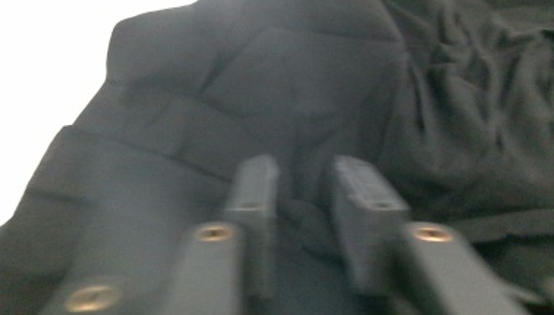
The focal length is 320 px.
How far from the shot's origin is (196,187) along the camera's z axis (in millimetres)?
124

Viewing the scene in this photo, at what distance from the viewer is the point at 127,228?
10.6 cm

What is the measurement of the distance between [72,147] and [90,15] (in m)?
0.12

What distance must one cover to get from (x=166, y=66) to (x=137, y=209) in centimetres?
7.3

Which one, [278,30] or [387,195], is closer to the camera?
[387,195]

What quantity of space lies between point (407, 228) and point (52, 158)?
0.418 feet

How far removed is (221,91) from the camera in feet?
0.49

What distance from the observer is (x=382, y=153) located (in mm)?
134

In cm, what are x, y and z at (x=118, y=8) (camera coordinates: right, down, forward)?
(-10.1, -9.5, 20.3)

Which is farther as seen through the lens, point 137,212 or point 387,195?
point 137,212

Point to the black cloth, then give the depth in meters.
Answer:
(257, 75), 0.152 meters

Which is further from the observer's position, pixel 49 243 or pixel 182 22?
pixel 182 22

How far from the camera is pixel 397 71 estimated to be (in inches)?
6.12

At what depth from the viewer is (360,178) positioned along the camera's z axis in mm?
86

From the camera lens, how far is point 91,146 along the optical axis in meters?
0.13

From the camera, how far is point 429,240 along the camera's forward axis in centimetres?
6.4

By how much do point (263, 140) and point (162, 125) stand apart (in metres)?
0.04

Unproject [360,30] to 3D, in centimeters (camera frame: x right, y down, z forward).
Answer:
(4.2, -6.4, 16.1)
